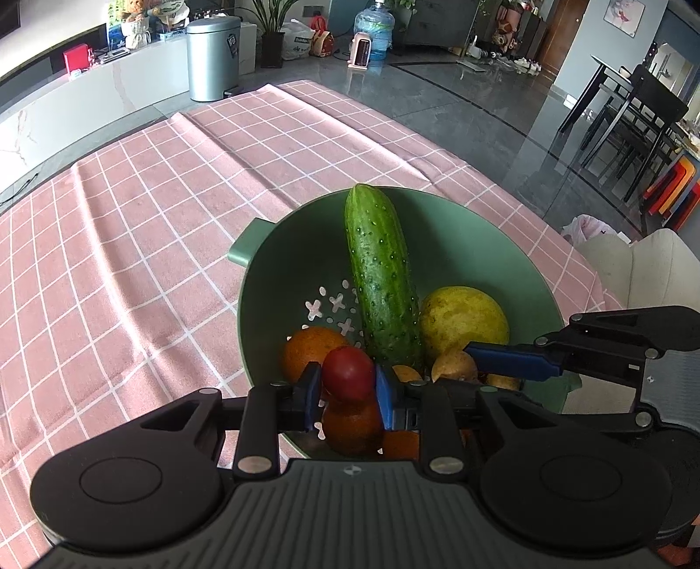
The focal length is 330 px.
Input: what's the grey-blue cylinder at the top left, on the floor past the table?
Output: a trash can
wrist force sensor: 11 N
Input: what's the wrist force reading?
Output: 11 N
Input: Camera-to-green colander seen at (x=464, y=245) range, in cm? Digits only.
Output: 23.7
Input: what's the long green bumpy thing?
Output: It looks like a cucumber.
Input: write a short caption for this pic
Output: A gripper closes on a small round red item among mixed produce on a pink checked cloth.
